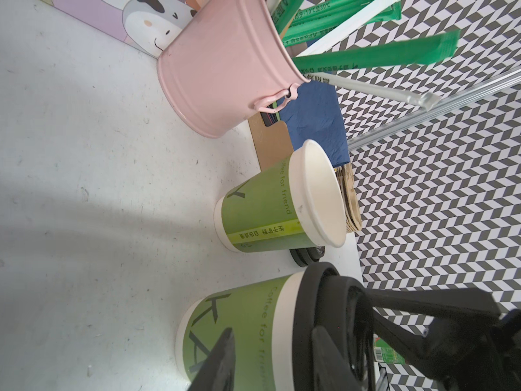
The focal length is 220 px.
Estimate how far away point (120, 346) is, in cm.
13.3
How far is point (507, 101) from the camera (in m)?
0.62
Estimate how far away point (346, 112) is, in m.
0.74
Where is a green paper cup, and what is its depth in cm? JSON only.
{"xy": [281, 210], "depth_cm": 18.5}
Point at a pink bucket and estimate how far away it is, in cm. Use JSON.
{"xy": [227, 69], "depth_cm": 18.5}
